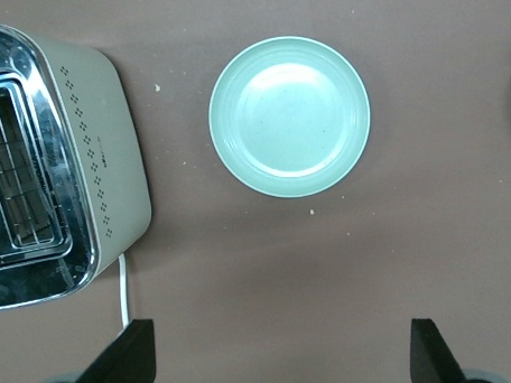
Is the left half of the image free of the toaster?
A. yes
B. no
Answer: B. no
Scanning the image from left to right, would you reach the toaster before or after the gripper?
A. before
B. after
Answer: A. before
